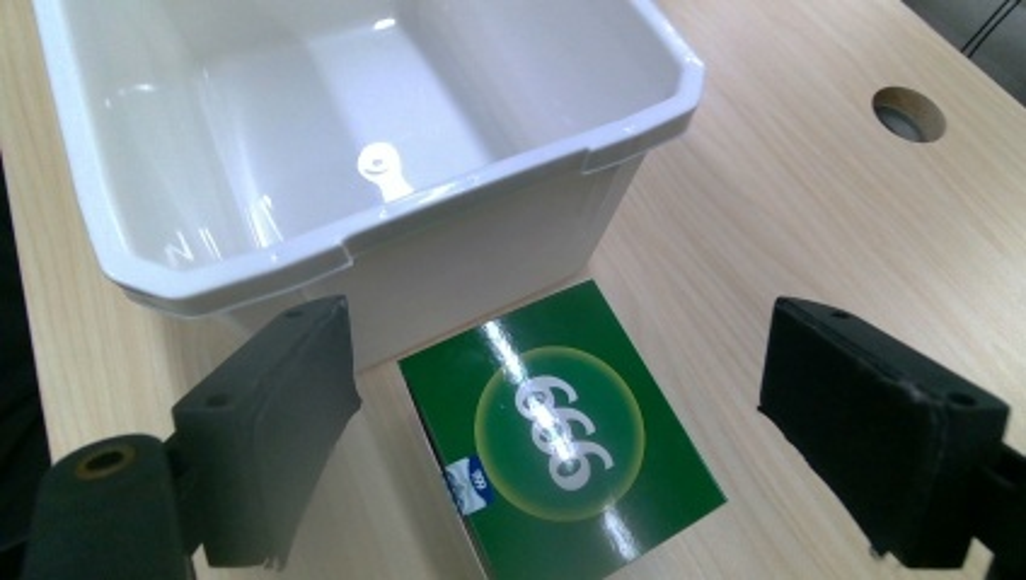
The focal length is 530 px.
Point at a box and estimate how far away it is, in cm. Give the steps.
Location: (579, 477)
Edges: (452, 491), (661, 396)
Span in the image = √((661 - 452)² + (491 - 396)²) = 230 px
Real span ≈ 7.4 cm
Depth = focal length · real span / span in the image = 530 · 7.4 / 230 = 17.1 cm
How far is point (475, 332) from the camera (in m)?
0.18
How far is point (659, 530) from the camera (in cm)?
15.6
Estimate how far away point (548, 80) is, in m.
0.25
